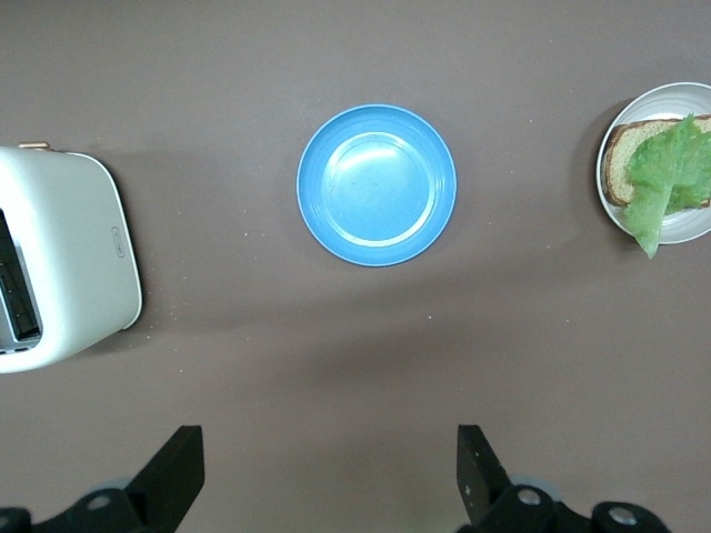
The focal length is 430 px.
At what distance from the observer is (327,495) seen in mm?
637

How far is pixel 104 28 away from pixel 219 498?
65.3cm

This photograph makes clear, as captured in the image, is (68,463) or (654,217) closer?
(654,217)

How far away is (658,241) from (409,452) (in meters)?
0.434

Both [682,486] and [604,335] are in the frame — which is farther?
[682,486]

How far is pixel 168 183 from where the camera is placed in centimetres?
55.5

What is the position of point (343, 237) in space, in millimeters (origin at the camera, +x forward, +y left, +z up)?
(561, 20, 44)

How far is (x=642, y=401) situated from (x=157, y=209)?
2.392ft

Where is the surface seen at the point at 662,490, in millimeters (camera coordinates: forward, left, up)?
(644, -457, -330)

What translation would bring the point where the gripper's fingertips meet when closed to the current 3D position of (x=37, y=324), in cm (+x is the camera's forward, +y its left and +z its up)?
(27.3, 31.9, 0.7)

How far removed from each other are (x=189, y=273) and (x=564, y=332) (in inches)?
20.55

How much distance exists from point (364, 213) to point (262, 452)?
375 millimetres

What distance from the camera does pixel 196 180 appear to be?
1.822 ft

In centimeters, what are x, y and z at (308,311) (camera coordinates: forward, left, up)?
(58.8, 6.9, -5.5)

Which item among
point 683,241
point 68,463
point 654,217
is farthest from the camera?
point 68,463

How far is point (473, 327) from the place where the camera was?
59.5cm

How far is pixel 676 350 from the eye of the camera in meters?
0.605

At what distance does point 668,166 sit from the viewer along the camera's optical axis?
0.515 meters

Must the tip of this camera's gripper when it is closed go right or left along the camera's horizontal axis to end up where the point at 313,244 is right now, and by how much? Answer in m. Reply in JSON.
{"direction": "left", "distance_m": 0.050}

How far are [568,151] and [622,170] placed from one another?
0.069m

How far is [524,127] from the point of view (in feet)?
1.805

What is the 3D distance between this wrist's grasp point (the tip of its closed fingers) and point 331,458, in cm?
50.8

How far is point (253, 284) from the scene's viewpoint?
0.580 metres

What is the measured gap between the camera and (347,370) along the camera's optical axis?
0.603 m

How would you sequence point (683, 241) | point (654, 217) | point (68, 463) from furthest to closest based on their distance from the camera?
point (68, 463) → point (683, 241) → point (654, 217)

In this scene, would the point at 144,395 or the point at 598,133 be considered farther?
the point at 144,395

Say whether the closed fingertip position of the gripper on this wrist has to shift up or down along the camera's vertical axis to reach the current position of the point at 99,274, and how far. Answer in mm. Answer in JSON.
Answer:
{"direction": "up", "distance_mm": 58}
